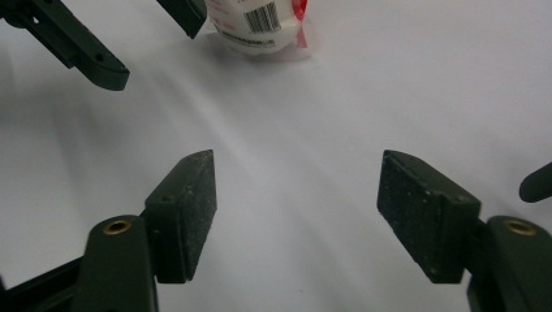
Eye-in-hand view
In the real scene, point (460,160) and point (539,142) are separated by 5 cm, point to point.
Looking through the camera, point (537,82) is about 20 cm away.
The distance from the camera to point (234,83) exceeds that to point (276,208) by 7 cm.
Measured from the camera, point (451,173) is 17 cm away.
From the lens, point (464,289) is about 14 cm away.
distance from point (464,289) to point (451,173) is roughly 7 cm
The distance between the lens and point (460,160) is 18 cm.
